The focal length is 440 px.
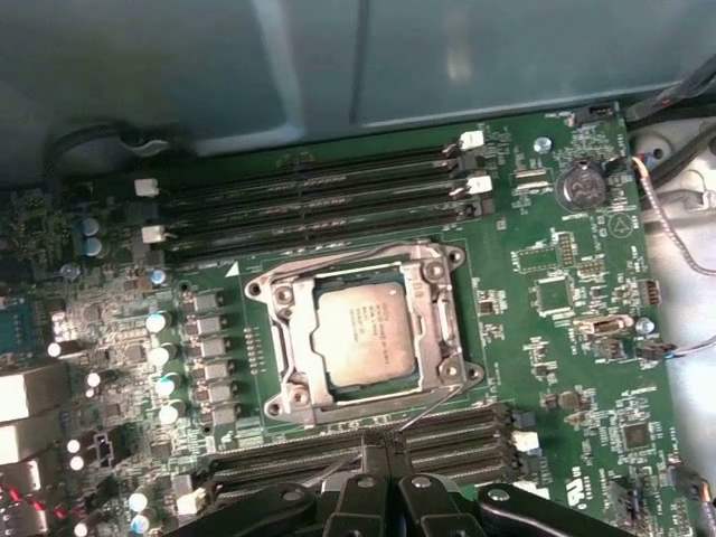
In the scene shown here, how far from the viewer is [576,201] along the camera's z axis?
0.208 meters

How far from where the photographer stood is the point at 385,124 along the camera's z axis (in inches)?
7.98

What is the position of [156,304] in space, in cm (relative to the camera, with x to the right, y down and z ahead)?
(-9.3, 1.4, 20.3)

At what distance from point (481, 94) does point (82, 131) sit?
0.157 m

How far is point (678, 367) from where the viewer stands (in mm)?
228

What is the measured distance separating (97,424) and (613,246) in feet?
0.846

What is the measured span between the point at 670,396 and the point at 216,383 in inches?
8.59

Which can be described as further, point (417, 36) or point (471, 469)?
point (471, 469)

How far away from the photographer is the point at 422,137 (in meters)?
0.210

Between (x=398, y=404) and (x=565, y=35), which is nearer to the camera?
(x=565, y=35)

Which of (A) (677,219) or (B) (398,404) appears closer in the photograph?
(B) (398,404)

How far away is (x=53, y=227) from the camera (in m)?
0.202

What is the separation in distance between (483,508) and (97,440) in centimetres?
16.8

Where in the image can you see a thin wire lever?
(432, 407)

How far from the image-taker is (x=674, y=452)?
0.214m

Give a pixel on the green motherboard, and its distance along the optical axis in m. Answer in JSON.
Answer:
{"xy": [559, 302], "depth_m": 0.213}

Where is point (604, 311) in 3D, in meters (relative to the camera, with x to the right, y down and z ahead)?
(0.120, 0.018, 0.214)

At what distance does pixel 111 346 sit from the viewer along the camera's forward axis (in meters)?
0.201

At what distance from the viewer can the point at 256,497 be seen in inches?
4.02
